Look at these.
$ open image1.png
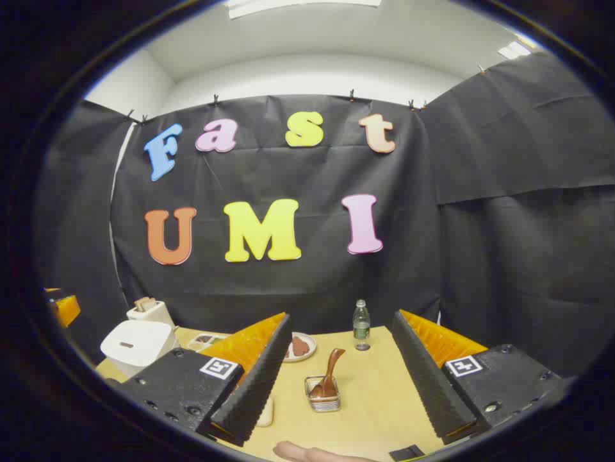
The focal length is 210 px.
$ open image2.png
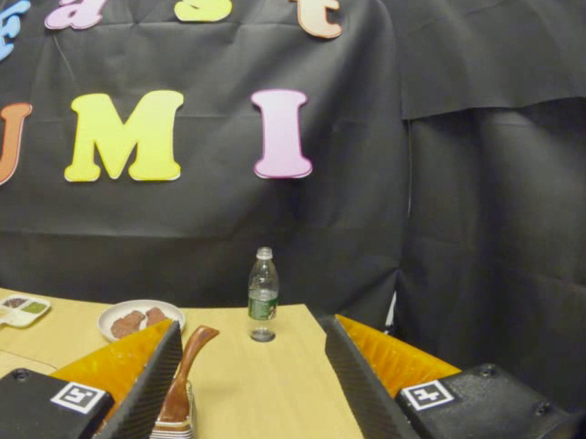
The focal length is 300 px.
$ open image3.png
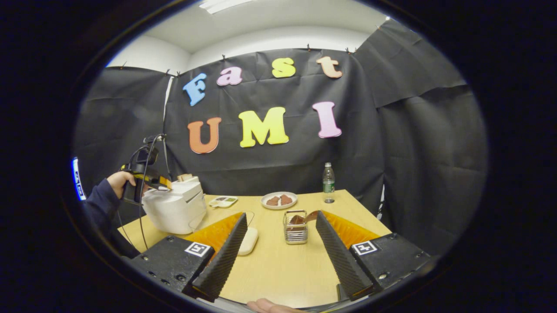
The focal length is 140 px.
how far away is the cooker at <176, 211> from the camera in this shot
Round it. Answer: 0.35 meters
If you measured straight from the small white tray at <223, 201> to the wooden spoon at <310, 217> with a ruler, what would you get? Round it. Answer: 0.62 meters
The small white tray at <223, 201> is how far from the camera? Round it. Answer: 0.77 meters
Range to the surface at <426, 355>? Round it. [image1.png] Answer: 0.07 meters
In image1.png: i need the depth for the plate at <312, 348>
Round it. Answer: 0.64 meters
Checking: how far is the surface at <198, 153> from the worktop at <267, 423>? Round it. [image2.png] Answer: 0.74 meters
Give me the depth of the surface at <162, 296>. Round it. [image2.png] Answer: 0.76 meters
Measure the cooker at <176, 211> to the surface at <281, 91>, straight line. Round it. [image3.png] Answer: 1.04 meters
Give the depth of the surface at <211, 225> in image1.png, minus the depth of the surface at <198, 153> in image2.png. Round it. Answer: 0.13 meters
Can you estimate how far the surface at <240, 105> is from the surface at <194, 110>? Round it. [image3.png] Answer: 0.42 meters
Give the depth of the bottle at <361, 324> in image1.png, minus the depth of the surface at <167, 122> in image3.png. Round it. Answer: -0.30 meters
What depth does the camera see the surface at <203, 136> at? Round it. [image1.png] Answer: 0.88 meters
